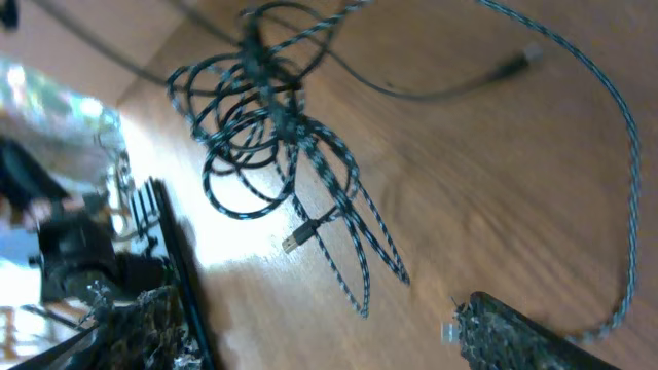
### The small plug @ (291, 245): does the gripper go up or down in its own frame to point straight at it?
down

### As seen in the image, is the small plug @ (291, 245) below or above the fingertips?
above

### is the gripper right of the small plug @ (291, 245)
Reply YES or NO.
YES

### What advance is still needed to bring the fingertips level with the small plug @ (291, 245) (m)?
approximately 0.241 m

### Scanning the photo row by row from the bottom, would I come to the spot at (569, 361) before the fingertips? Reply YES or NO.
YES

